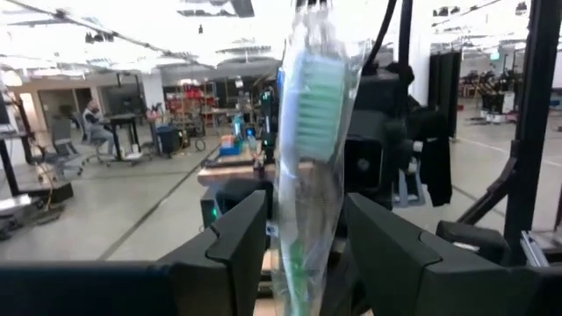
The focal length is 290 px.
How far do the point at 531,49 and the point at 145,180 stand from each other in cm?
475.0

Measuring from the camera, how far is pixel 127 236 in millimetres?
2736

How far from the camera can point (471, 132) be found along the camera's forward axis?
5.057 meters

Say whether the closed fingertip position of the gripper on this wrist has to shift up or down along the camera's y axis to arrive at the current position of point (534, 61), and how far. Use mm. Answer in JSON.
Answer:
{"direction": "up", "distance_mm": 186}

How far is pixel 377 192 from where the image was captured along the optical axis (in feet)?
0.649

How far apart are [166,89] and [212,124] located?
108.4 cm

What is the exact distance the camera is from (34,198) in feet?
11.403

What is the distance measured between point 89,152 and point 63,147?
516 millimetres

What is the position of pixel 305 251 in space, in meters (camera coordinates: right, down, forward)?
(0.009, 0.038, 0.118)

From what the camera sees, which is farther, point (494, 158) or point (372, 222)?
point (494, 158)

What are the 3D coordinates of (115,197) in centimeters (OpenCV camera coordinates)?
(-224.5, 49.4, 378.7)

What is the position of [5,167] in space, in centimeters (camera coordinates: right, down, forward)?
(-330.3, 8.3, 335.1)

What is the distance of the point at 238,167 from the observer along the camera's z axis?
65.74 inches

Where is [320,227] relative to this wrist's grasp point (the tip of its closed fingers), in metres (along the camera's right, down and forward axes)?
(0.005, 0.009, 0.008)

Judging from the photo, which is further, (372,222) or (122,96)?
(122,96)

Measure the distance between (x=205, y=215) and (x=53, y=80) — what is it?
4.604m

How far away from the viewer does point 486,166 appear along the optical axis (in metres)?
3.648

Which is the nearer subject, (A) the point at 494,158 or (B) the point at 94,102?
(A) the point at 494,158

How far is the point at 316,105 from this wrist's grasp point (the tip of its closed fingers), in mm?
40

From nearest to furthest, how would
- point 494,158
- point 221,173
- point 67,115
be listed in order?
point 221,173
point 494,158
point 67,115

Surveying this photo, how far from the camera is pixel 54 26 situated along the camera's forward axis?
454.1cm

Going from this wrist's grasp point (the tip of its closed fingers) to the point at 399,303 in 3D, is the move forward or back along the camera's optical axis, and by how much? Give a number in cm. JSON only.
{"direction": "back", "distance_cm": 4.1}

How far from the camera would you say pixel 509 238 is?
0.568 m

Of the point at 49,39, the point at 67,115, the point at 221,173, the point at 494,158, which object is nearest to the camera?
the point at 221,173

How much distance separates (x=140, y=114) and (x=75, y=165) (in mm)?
1402

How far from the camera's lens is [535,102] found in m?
0.490

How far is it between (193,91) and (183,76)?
0.321 meters
